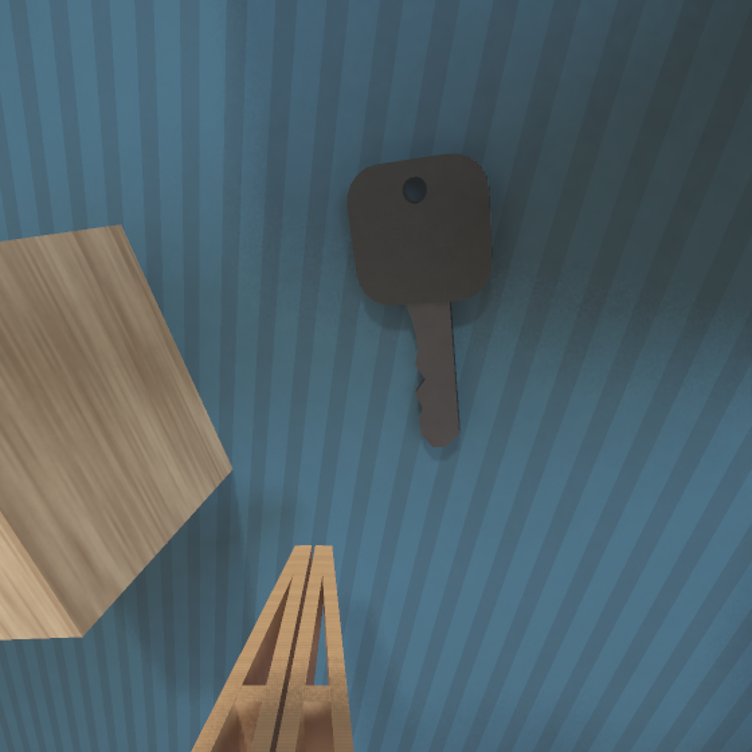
[request] Along the gripper's pointing direction, would the key at pixel <425, 262> lie beyond a 0.9 inches advance?
[reply] No.
[request] How much lateral travel brings the tool tip in line with the key at pixel <425, 262>? Answer in a sentence.
[reply] Laterally, the key at pixel <425, 262> lies away from the gripper tips by 0.8 inches to the right.
[request] What left-right and up-down translation of the end effector aligns it with the block at pixel <89, 431>, leaving depth alone? Answer in a sentence.
[reply] The end effector points straight at the block at pixel <89, 431> after shifting 1.4 inches to the left and 1.0 inches up.
[request] how far do my fingers have to go to hit the point at <351, 625>, each way
Answer in a sentence.
[reply] Reaching the point at <351, 625> means the fingers travel 0.2 inches to the right, 1.6 inches down and 1.0 inches forward.
[request] Please tell me if, in the camera image, the end effector must shift up or down to be aimed at the key at pixel <425, 262>. Answer in a sentence.
[reply] To line up on the key at pixel <425, 262>, the camera view shows the gripper should go up.
